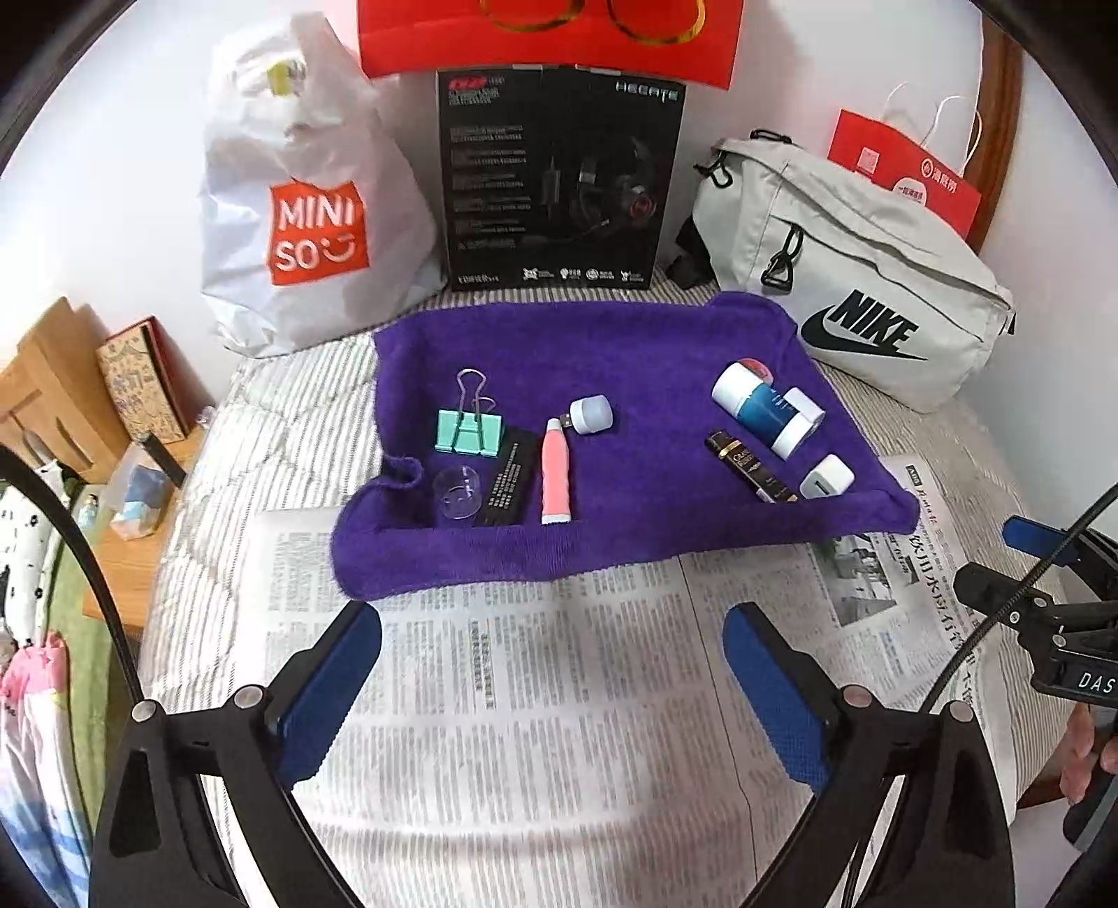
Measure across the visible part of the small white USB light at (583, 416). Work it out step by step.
Actual size ≈ 3.6 cm
Edge pixels: (560, 421), (612, 411)
Apparent size = √((612 - 560)² + (421 - 411)²) = 53 px
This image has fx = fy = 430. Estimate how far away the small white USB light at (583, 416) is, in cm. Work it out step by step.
Depth = focal length · actual size / apparent size = 430 · 3.6 / 53 = 29.2 cm
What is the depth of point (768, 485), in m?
0.258
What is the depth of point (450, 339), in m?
0.317
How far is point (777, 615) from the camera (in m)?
0.221
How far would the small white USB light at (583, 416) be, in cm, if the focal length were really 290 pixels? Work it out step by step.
Depth = focal length · actual size / apparent size = 290 · 3.6 / 53 = 19.7 cm
